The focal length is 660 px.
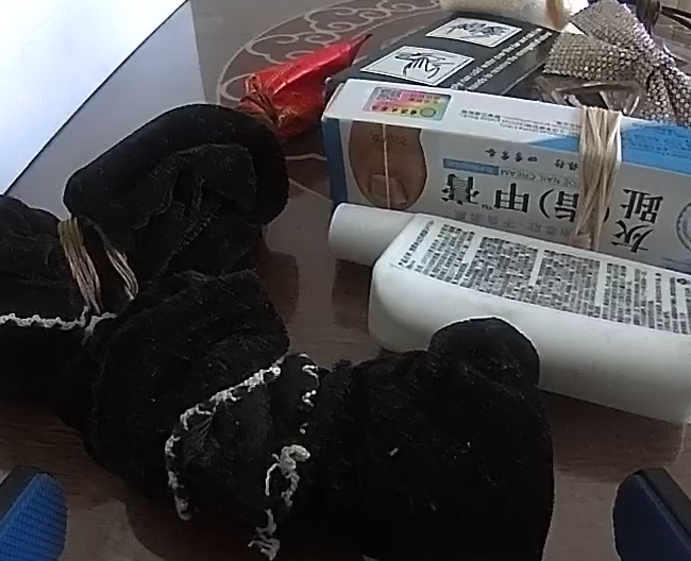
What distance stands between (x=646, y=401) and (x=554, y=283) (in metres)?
0.036

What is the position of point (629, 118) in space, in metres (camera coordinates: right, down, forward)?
(0.075, -0.043, 0.160)

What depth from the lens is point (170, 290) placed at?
0.139m

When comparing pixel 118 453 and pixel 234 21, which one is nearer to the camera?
pixel 118 453

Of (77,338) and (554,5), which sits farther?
(554,5)

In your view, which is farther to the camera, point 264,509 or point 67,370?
point 67,370

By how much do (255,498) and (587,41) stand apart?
16.1 centimetres

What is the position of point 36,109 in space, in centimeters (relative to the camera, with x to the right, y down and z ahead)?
(-14.4, -8.0, 27.6)

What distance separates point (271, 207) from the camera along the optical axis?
0.638 feet

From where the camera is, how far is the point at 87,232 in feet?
0.507

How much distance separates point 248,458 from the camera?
0.369 feet

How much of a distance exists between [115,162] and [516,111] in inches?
4.12

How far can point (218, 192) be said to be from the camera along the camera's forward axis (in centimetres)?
16.8

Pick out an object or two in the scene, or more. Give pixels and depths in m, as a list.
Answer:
- blue-and-white ointment box [567, 197]: 0.162 m
- red wrapper [300, 79]: 0.246 m
- white bottle [550, 303]: 0.146 m

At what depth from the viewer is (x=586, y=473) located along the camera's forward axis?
0.477 ft

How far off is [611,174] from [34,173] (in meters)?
0.235

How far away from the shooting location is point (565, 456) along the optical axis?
0.492ft

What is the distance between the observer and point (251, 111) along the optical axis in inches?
9.60
